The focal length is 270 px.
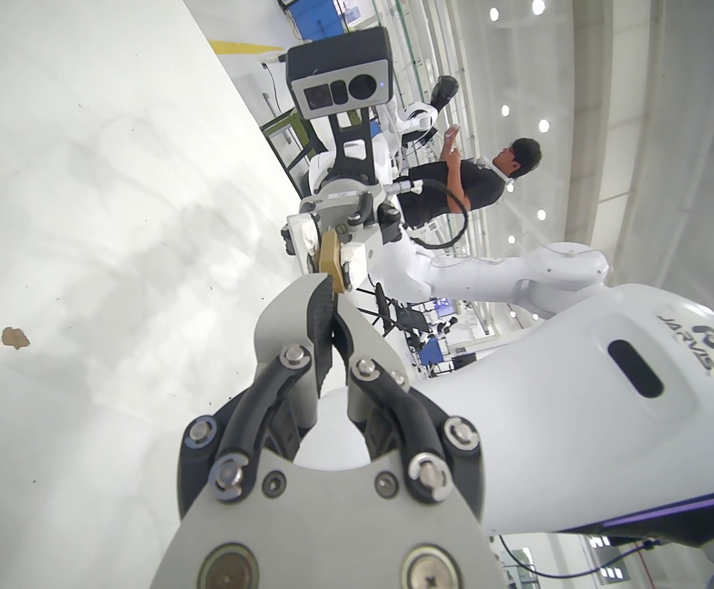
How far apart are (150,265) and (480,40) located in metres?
6.03

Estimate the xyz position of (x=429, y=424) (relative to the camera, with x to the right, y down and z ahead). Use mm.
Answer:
(25, 34, 71)

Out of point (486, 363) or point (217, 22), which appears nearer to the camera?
point (486, 363)

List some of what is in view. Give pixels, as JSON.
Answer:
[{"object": "small brown scrap", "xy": [16, 338]}]

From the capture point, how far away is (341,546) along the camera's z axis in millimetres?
49

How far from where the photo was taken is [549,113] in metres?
3.88

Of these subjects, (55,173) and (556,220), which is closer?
(55,173)

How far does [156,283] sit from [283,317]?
8.09 inches

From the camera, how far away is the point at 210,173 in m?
0.36

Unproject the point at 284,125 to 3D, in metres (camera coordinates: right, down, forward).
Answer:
(-0.340, -1.080, 1.641)

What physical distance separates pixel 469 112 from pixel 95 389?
6159mm

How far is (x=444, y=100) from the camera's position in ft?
7.31

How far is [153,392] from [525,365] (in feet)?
1.35

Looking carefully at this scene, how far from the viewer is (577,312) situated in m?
0.34

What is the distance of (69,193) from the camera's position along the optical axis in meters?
0.19

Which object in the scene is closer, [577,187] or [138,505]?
[138,505]

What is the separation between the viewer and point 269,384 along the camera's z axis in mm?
76

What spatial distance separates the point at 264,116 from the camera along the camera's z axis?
261.0 centimetres
